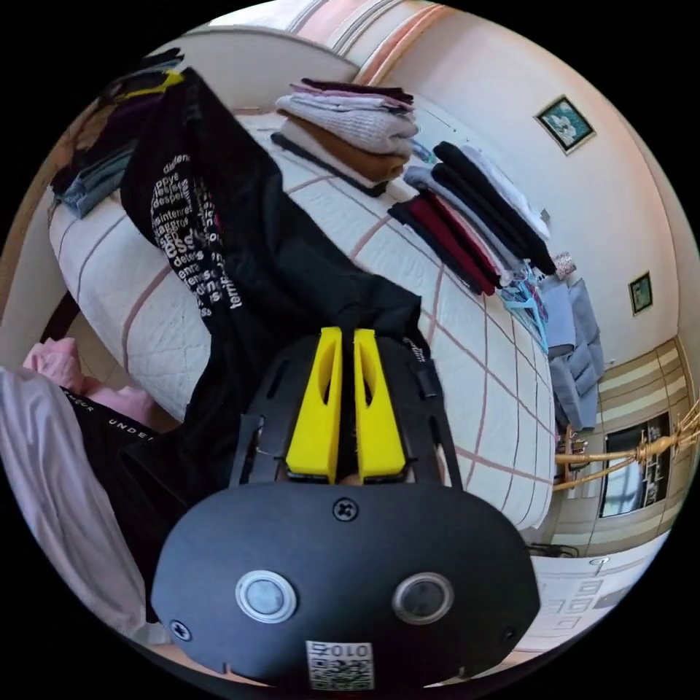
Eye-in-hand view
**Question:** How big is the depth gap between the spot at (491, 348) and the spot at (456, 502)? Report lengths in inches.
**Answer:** 14.9 inches

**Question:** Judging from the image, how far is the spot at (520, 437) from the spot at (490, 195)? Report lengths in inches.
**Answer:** 21.6 inches

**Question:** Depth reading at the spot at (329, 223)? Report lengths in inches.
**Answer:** 12.4 inches

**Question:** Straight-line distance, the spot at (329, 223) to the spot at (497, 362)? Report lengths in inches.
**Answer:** 18.7 inches

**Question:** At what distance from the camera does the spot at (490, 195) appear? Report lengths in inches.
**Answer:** 10.4 inches

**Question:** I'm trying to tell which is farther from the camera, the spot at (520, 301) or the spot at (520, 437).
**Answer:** The spot at (520, 301)

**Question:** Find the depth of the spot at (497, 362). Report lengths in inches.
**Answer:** 16.4 inches

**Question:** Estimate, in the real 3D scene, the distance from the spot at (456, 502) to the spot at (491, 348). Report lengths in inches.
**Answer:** 19.3 inches

